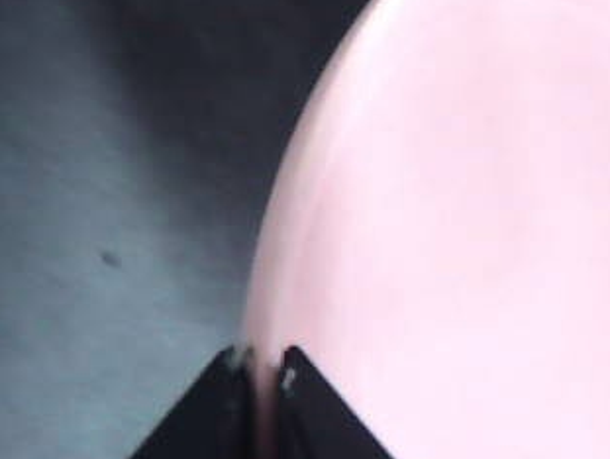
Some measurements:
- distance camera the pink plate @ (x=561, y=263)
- Approximately 20.8 centimetres.
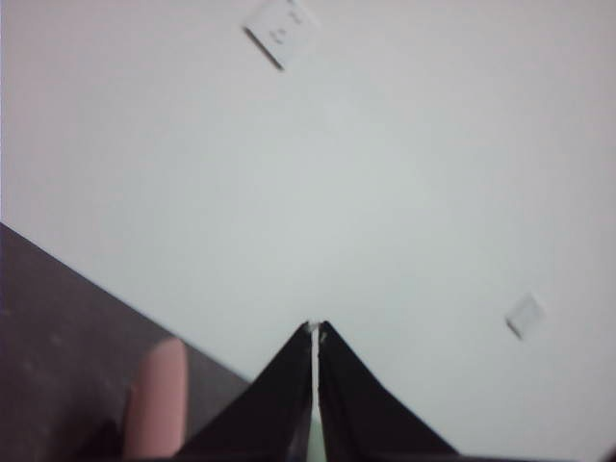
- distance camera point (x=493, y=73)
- Approximately 83.7 centimetres.
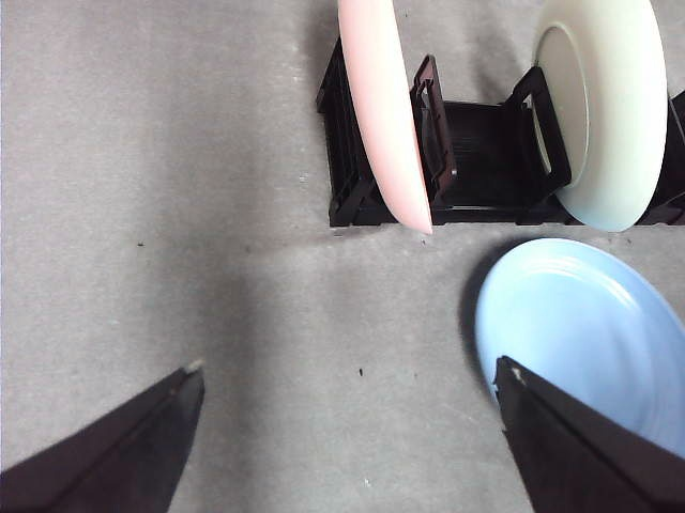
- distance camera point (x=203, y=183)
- Approximately 37.2 centimetres.
